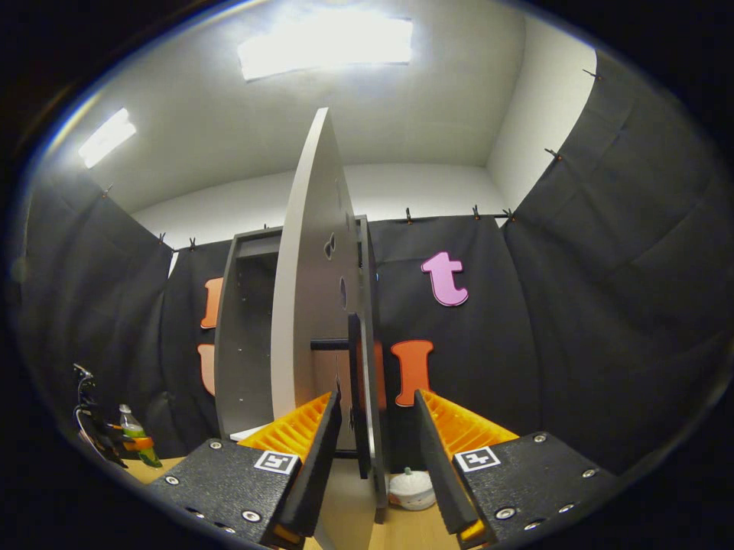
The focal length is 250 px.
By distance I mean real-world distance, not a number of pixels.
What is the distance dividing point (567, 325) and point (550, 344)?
13.3 centimetres

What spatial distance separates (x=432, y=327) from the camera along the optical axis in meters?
1.04

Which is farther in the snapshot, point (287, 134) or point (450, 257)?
point (287, 134)

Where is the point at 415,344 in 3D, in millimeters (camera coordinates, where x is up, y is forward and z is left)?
(-341, 1006, -210)

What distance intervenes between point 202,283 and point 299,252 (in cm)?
117.1

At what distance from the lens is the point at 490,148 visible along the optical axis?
83.83 inches

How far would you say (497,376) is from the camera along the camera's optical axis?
2.846ft

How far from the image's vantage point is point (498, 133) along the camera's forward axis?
189.1 cm

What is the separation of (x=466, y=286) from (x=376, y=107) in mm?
1879

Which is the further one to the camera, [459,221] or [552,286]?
[459,221]

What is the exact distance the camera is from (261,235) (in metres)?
0.73

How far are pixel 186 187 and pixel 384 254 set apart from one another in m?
2.55

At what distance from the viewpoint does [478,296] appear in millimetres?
1077

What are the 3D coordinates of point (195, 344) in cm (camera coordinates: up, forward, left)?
(-35.4, 88.0, 79.6)

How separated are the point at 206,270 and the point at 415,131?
221.8cm

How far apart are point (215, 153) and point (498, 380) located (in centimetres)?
294.6

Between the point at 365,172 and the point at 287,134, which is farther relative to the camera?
the point at 365,172

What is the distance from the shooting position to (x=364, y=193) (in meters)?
2.18

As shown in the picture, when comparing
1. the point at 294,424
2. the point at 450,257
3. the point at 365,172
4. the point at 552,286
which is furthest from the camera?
the point at 365,172

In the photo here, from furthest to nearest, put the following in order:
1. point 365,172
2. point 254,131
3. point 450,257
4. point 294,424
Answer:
point 365,172, point 254,131, point 450,257, point 294,424

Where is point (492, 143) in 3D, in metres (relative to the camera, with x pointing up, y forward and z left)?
(1.660, 2.052, -1.362)

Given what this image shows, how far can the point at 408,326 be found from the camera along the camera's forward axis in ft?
3.45

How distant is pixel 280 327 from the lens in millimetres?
123
